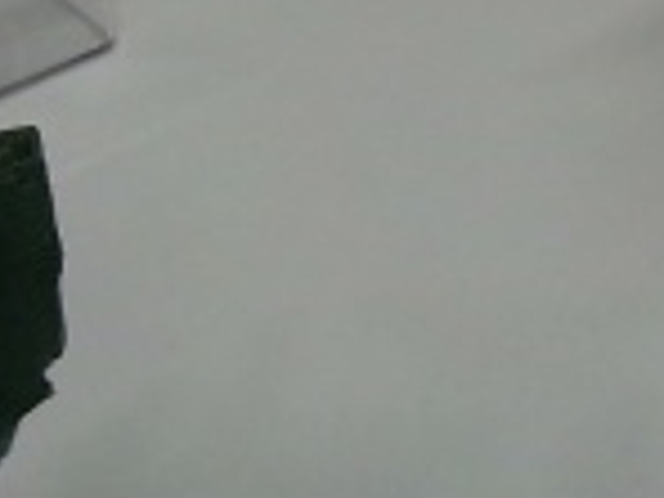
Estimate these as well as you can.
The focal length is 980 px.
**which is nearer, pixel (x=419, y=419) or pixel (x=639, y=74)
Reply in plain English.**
In the comparison between pixel (x=419, y=419) and pixel (x=639, y=74), the closer to the camera is pixel (x=419, y=419).

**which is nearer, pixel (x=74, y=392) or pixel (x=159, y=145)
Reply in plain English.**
In the comparison between pixel (x=74, y=392) and pixel (x=159, y=145), the closer to the camera is pixel (x=74, y=392).

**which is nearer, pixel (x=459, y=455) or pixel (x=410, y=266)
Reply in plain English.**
In the comparison between pixel (x=459, y=455) and pixel (x=410, y=266), the closer to the camera is pixel (x=459, y=455).

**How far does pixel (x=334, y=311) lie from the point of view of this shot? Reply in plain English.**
Pixel (x=334, y=311) is at a depth of 0.233 metres.

